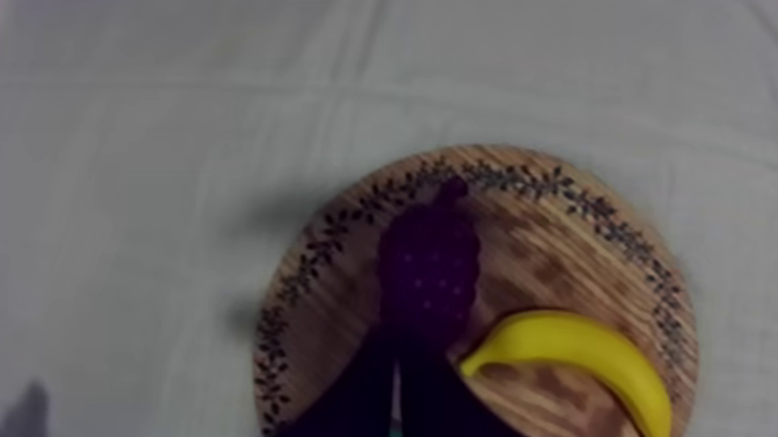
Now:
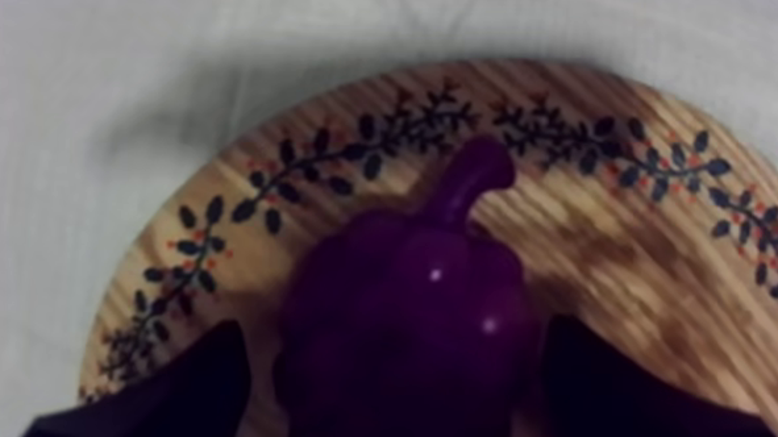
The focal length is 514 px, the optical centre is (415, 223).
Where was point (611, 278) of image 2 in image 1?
[520, 235]
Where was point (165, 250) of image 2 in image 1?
[318, 234]
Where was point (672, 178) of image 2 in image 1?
[543, 189]
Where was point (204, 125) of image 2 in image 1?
[332, 180]
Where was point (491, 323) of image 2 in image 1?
[459, 233]
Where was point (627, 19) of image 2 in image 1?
[523, 120]
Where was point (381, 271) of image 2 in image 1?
[420, 219]
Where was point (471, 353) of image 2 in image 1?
[453, 243]
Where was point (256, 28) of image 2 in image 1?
[354, 135]
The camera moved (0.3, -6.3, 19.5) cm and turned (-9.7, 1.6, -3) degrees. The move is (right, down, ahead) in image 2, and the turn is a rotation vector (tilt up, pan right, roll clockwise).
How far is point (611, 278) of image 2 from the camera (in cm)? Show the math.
Match in image 1: (520, 235)
Lens distortion: too large to triangulate
Depth ≈ 14.5 cm
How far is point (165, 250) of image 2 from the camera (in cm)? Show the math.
Match in image 1: (318, 234)
Lens distortion: too large to triangulate
Depth ≈ 14.6 cm
